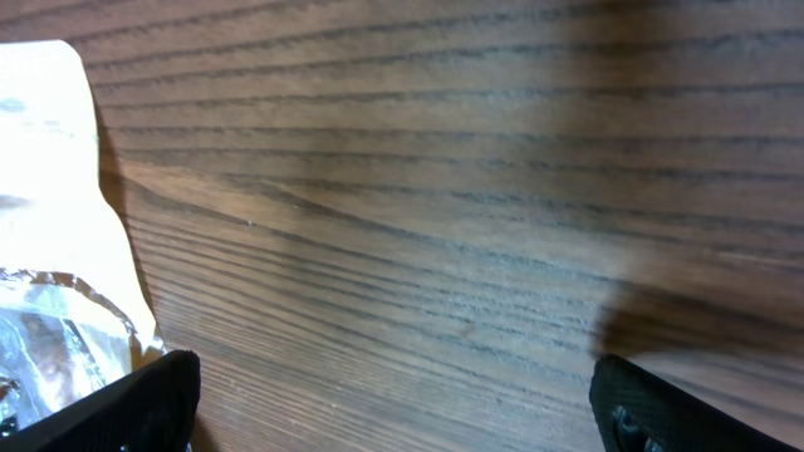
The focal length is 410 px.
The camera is 88 mm above the work surface.
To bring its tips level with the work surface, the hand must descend 23 mm.
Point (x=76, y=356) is 19 mm above the work surface.
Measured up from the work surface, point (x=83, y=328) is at 16 mm.
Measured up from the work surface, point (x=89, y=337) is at 16 mm.
